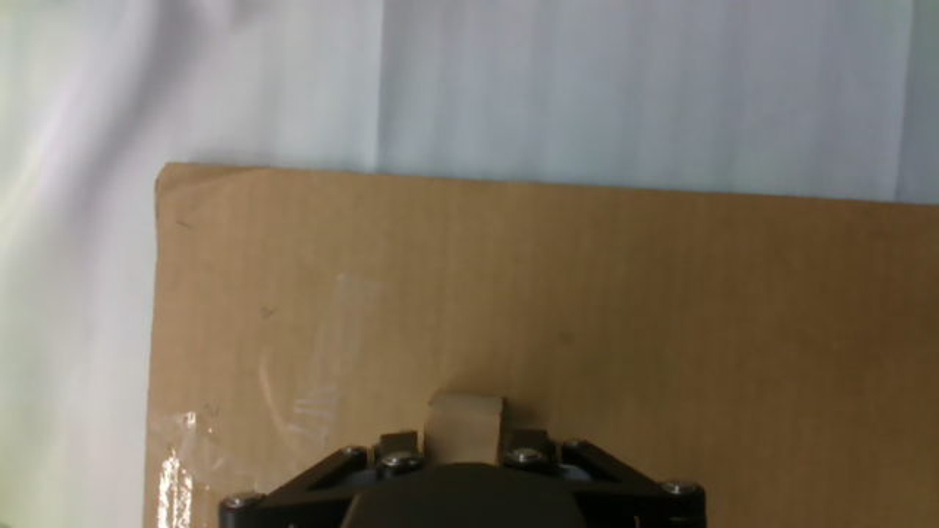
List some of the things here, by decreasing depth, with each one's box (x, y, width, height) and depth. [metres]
white cloth: [0, 0, 939, 528], 0.269 m
brown cardboard sheet: [144, 164, 795, 364], 0.265 m

